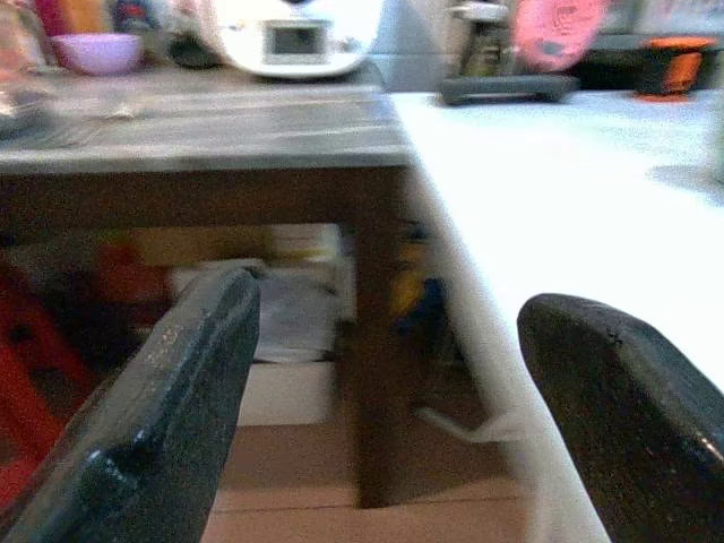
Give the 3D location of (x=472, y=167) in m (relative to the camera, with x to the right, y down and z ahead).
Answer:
(0.098, -0.097, 0.428)

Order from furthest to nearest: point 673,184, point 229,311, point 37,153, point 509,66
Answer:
1. point 509,66
2. point 37,153
3. point 673,184
4. point 229,311

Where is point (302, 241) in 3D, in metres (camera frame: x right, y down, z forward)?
(-0.151, -0.073, 1.087)

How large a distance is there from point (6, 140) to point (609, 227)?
607mm

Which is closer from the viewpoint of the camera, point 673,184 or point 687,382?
point 687,382

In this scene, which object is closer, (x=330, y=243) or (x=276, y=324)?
(x=276, y=324)

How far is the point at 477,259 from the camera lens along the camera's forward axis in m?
0.297

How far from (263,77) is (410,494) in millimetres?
849

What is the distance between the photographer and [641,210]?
34.7 cm

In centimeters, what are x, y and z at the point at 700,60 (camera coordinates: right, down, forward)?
(50.2, -31.9, 69.0)

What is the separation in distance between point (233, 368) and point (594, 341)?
0.063 metres

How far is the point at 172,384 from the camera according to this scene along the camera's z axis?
2.43 inches

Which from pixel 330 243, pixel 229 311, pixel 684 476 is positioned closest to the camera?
pixel 684 476

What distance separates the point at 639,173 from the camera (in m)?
0.418

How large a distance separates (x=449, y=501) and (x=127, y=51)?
1.066m

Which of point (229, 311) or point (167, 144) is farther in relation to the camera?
point (167, 144)

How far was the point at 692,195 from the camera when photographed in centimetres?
37.5

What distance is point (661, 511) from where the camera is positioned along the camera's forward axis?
64mm

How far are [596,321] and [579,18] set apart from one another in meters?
0.798

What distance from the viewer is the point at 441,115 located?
0.626 metres

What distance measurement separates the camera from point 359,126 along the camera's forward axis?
552 millimetres

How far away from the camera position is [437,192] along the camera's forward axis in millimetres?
404
